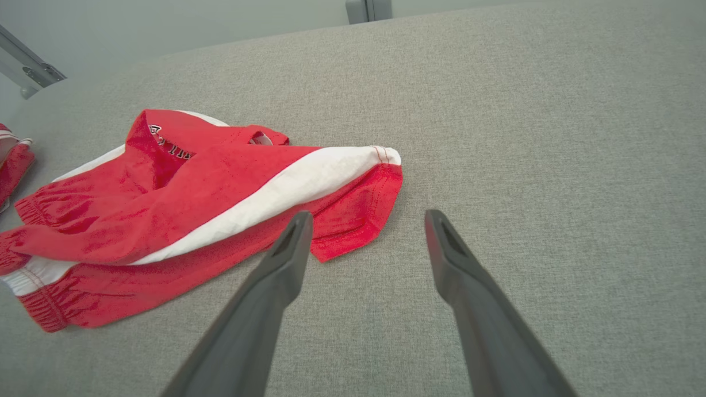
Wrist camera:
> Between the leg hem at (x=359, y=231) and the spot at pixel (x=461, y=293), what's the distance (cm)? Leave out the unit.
15.0
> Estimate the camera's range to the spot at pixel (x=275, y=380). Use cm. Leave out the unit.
20.1
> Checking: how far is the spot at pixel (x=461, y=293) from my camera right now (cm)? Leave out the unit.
7.5
